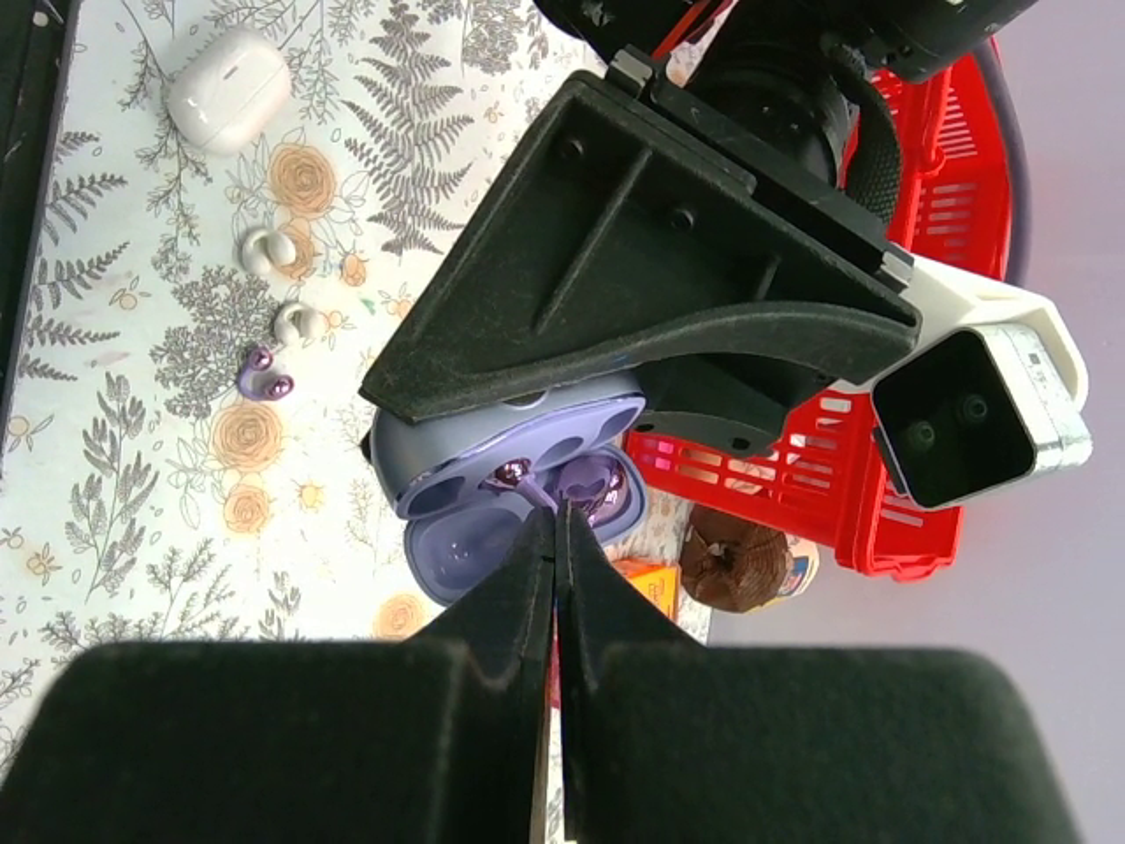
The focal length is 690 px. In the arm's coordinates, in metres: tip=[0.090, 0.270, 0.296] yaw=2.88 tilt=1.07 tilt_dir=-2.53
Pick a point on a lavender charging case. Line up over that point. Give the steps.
Lavender charging case: pixel (435, 465)
Where the gripper would land: (120, 418)
Offset right in the picture ≈ -0.024 m (measured parallel to the ground, though from here the point appears right of the landing spot)
Offset up in the picture ≈ 0.014 m (measured parallel to the ground, though from here the point appears below the landing spot)
Picture right, in the arm's axes = (cos(yaw), sin(yaw)) = (cos(2.88), sin(2.88)) = (-0.966, 0.259)
Picture up, in the arm's axes = (-sin(yaw), cos(yaw)) = (-0.259, -0.966)
Move = offset right × picture right + offset up × picture up = -0.024 × (-0.966, 0.259) + 0.014 × (-0.259, -0.966) = (0.020, -0.020) m
New position = tip + move = (0.090, 0.270) + (0.020, -0.020) = (0.110, 0.250) m
Length of the move = √(0.020² + (-0.020)²) = 0.028 m
Already lined up (within 0.02 m)? 0.028 ≥ 0.02, so no
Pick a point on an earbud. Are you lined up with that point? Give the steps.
Earbud: pixel (268, 250)
Where the gripper would land: (120, 418)
Offset right in the picture ≈ 0.076 m
Offset up in the picture ≈ 0.087 m
Picture right, in the arm's axes = (cos(yaw), sin(yaw)) = (cos(2.88), sin(2.88)) = (-0.966, 0.259)
Picture up, in the arm's axes = (-sin(yaw), cos(yaw)) = (-0.259, -0.966)
Move = offset right × picture right + offset up × picture up = 0.076 × (-0.966, 0.259) + 0.087 × (-0.259, -0.966) = (-0.096, -0.064) m
New position = tip + move = (0.090, 0.270) + (-0.096, -0.064) = (-0.006, 0.206) m
Length of the move = √((-0.096)² + (-0.064)²) = 0.115 m
Lined up (within 0.02 m)? 0.115 ≥ 0.02, so no
